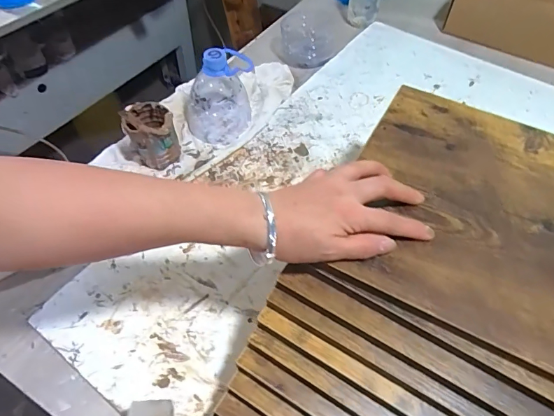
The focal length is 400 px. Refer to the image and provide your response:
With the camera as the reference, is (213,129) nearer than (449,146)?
No

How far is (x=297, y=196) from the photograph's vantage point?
319mm

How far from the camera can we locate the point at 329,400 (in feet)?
1.067

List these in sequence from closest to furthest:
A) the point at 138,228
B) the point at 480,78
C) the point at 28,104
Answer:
the point at 138,228
the point at 480,78
the point at 28,104

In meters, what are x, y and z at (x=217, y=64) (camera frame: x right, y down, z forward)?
(-0.082, -0.196, 0.545)

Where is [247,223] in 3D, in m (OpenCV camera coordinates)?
(-0.023, 0.011, 0.302)

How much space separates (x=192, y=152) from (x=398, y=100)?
0.998 ft

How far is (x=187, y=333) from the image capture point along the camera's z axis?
1.424ft

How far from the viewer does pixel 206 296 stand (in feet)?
1.517

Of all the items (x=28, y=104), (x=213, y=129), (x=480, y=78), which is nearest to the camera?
(x=213, y=129)

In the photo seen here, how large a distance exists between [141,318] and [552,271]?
1.314 feet

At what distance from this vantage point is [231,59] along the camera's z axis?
1.880ft

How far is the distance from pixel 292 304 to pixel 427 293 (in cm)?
11.0

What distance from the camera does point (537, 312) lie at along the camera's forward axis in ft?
0.998

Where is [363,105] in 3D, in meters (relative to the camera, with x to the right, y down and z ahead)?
(0.149, -0.177, 0.688)

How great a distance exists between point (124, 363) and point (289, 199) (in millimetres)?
258

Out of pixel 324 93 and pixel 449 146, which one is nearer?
pixel 449 146

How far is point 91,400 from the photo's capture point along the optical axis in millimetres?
398

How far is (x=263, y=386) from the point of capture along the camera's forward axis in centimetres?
34.0

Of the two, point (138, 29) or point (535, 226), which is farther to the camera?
point (138, 29)

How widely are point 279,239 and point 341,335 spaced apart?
0.319ft

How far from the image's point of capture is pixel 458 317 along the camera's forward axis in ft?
0.978

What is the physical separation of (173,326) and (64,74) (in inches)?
54.09
